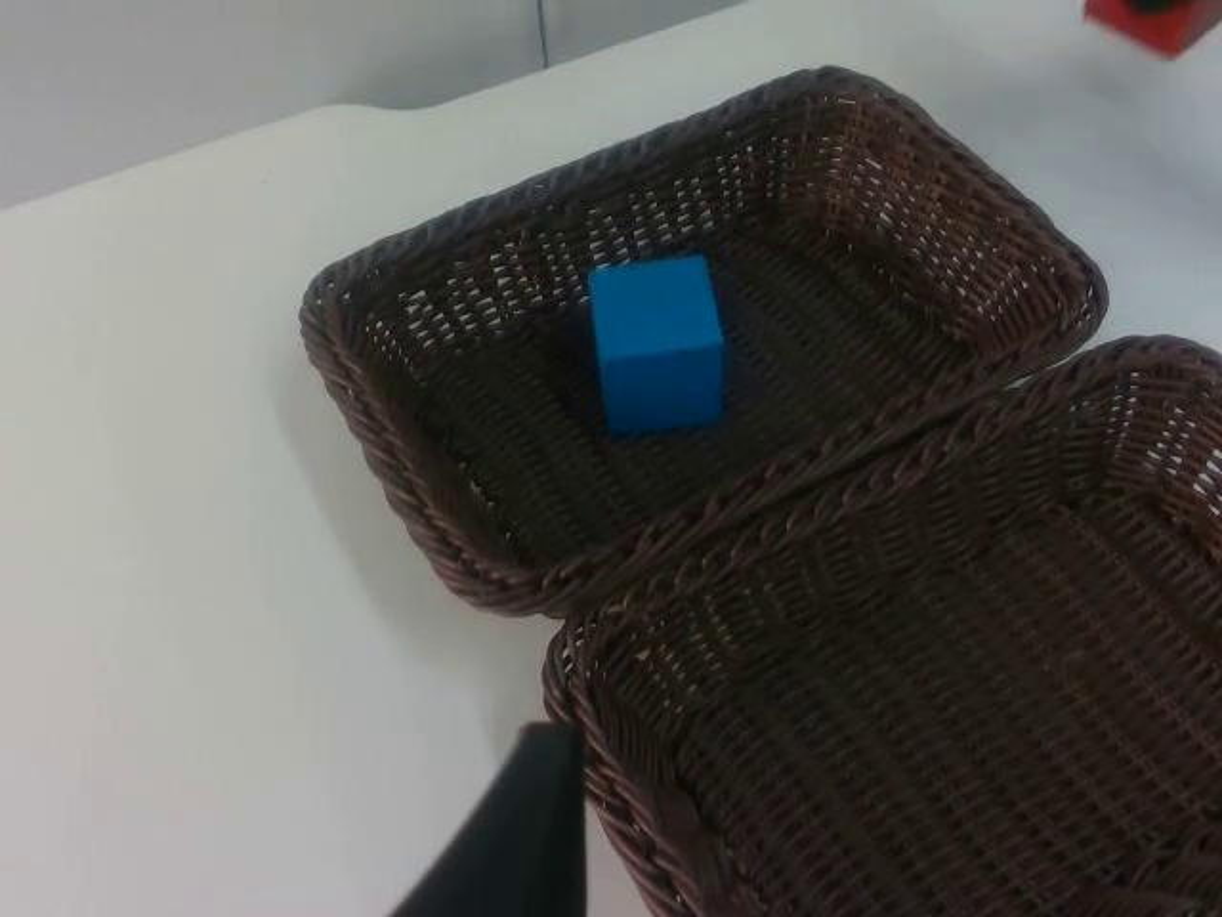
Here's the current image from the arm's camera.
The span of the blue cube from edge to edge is 5.0 cm.
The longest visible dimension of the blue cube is 7.1 cm.
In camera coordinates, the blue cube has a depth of 45.9 cm.
